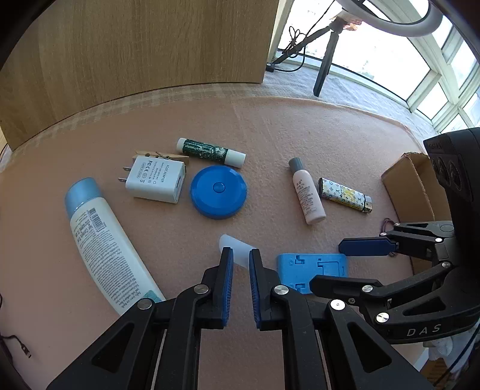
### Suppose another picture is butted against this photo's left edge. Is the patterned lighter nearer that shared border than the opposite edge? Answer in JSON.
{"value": "no"}

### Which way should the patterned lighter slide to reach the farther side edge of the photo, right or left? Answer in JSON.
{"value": "left"}

